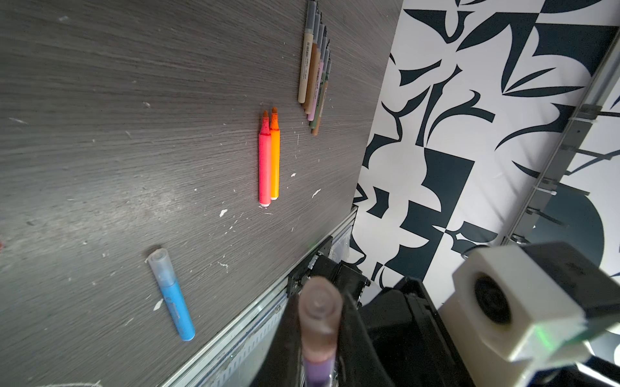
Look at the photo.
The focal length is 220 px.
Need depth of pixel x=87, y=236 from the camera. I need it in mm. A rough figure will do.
About 155 mm.
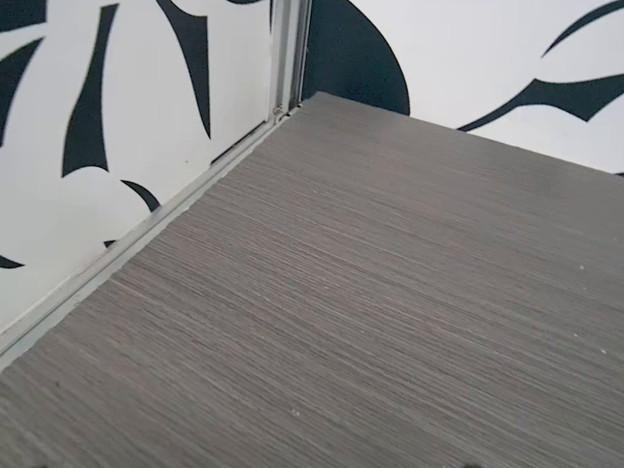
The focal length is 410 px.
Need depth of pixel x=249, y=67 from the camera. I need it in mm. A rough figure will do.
About 468 mm.
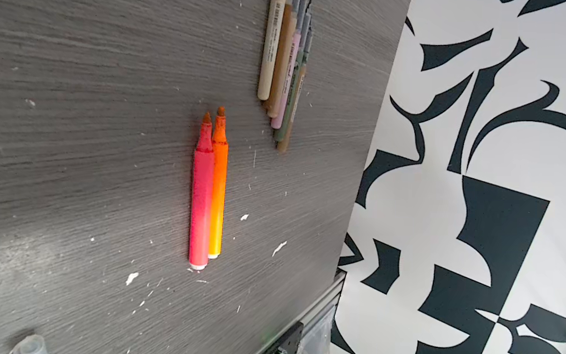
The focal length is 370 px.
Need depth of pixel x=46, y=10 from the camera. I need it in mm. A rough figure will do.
About 170 mm.
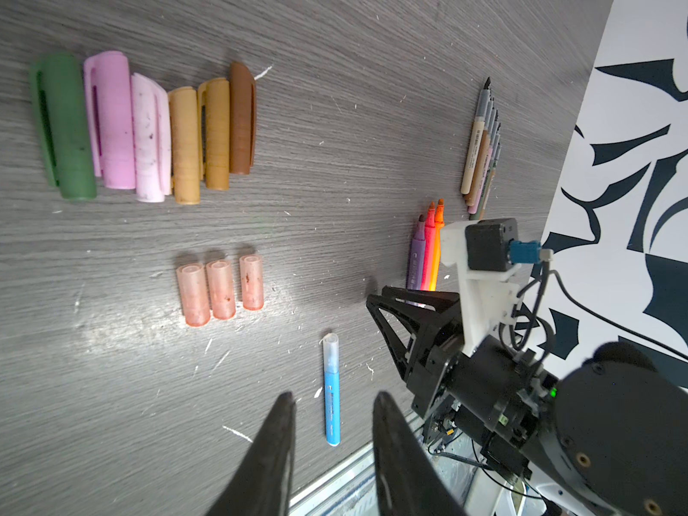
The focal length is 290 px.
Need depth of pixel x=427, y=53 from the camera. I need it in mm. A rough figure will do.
About 268 mm.
